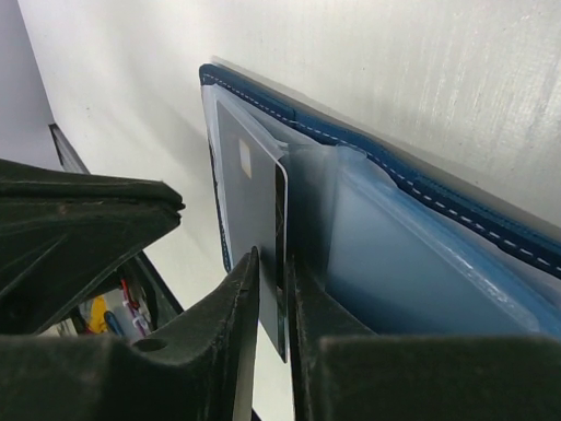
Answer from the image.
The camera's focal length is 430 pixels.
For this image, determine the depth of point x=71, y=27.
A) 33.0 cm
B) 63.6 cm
A
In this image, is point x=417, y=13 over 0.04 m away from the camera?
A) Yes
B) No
A
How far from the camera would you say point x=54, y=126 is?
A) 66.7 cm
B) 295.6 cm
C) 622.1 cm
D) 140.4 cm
A
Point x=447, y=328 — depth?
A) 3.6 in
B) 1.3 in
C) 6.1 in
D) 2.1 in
A
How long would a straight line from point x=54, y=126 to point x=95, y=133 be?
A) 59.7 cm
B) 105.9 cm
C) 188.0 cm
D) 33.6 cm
D
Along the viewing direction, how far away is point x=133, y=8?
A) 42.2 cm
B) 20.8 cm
B
